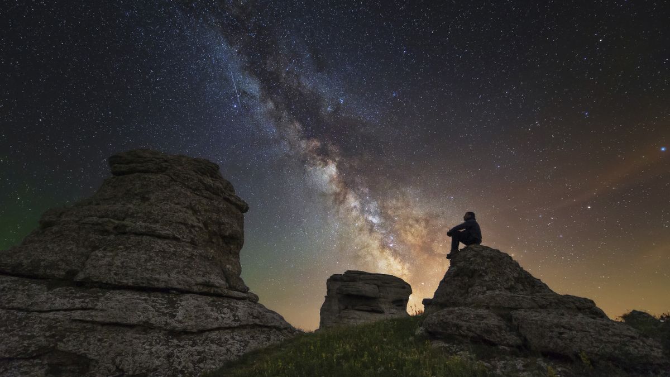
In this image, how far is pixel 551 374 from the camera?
6.75 metres

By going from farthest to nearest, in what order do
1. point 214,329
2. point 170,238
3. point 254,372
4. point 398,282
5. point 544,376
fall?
point 398,282, point 170,238, point 214,329, point 254,372, point 544,376

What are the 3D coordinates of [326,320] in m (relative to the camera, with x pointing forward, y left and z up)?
(40.31, 1.19, -18.16)

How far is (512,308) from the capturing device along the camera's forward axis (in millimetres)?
10422

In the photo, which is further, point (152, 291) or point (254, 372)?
point (152, 291)

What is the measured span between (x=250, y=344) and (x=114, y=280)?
5835mm

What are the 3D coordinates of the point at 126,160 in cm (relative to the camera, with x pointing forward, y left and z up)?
(1669, 1190, 162)

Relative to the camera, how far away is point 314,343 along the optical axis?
36.1 feet

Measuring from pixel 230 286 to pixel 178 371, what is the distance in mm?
5233

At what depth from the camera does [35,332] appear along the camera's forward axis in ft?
30.0

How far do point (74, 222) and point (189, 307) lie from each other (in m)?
7.01

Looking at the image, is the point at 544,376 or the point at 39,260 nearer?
the point at 544,376

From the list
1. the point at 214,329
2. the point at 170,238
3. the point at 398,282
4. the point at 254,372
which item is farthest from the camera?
the point at 398,282

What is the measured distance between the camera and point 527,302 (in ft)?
34.7

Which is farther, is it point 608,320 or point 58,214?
point 58,214

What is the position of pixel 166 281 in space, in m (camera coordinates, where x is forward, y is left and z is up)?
(11.96, 6.91, -3.79)

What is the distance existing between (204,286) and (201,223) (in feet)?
12.9

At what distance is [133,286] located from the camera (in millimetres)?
11445

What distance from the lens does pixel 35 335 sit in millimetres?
9078

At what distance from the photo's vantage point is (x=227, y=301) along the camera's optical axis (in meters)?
13.0

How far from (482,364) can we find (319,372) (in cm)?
417

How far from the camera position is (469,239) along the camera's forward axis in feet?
49.3

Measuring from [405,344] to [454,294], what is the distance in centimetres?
444
